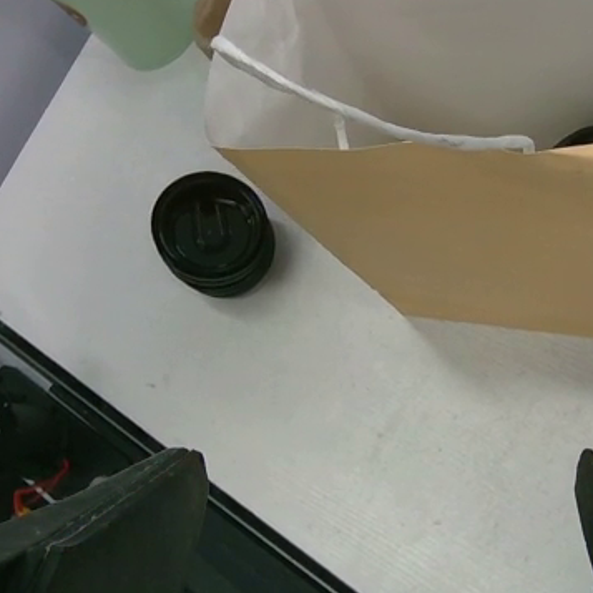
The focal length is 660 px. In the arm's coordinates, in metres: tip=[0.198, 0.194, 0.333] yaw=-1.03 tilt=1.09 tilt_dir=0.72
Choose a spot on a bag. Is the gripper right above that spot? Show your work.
Bag: at (359, 57)
Going straight down, the gripper lands at: (540, 460)
Gap right in the picture ≈ -0.071 m
Gap up in the picture ≈ 0.218 m
Picture right, in the arm's axes = (cos(yaw), sin(yaw)) = (cos(-1.03), sin(-1.03)) = (0.515, -0.857)
Picture up, in the arm's axes = (-sin(yaw), cos(yaw)) = (0.857, 0.515)
Move = gap right · picture right + gap up · picture up = -0.071 · (0.515, -0.857) + 0.218 · (0.857, 0.515) = (0.150, 0.173) m
Goal = tip + move = (0.198, 0.194) + (0.150, 0.173) = (0.348, 0.367) m
Distance to move = √(0.150² + 0.173²) = 0.229 m
Lined up (within 0.02 m)? 0.229 ≥ 0.02, so no
